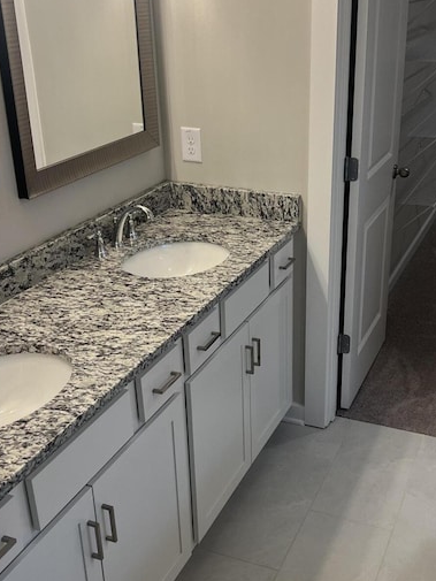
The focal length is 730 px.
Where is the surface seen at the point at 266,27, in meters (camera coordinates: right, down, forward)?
(0.16, -0.88, 2.41)

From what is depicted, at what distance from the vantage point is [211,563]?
231 cm

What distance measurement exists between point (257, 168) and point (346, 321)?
28.5 inches

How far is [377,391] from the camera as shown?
316cm

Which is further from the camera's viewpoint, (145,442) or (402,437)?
(402,437)

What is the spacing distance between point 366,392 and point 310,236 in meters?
0.90

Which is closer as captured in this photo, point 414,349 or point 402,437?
point 402,437

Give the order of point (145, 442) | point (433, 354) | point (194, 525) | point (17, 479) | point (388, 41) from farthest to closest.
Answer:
point (433, 354) → point (388, 41) → point (194, 525) → point (145, 442) → point (17, 479)

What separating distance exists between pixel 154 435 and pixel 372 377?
166 cm

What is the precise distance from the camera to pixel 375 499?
2534 millimetres

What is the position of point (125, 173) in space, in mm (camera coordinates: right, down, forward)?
(-314, -404, 2543)

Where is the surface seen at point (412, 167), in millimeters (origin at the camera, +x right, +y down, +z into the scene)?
(1121, -710, 4122)

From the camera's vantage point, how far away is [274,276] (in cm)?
248

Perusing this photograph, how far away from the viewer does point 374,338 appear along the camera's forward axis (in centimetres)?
332

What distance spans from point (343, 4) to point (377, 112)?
20.6 inches

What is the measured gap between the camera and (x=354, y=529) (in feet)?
7.90

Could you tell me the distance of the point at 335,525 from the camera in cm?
244

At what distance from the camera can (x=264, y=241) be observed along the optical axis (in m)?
2.45

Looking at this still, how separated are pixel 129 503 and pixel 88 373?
1.15ft

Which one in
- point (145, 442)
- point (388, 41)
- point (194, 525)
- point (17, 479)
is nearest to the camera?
point (17, 479)

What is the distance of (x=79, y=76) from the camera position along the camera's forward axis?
2.23 meters

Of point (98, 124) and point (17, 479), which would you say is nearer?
point (17, 479)

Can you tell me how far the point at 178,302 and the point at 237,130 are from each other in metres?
0.86
